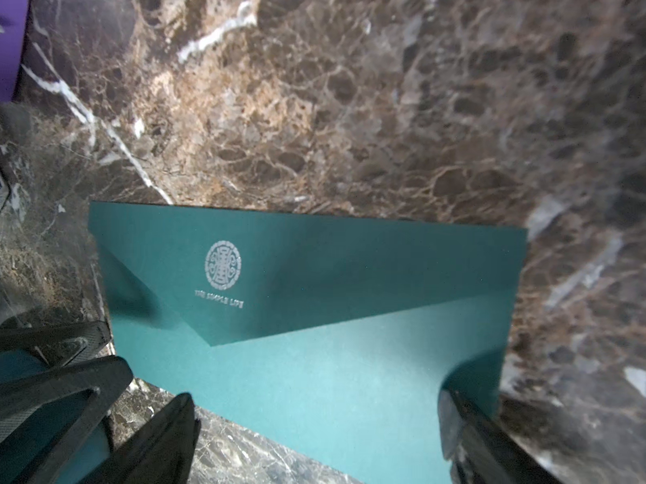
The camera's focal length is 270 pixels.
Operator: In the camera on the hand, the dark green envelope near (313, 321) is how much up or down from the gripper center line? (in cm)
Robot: 1.3 cm up.
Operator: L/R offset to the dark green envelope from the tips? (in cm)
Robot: 0.2 cm left.
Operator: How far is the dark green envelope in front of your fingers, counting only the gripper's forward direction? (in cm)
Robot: About 2.5 cm.
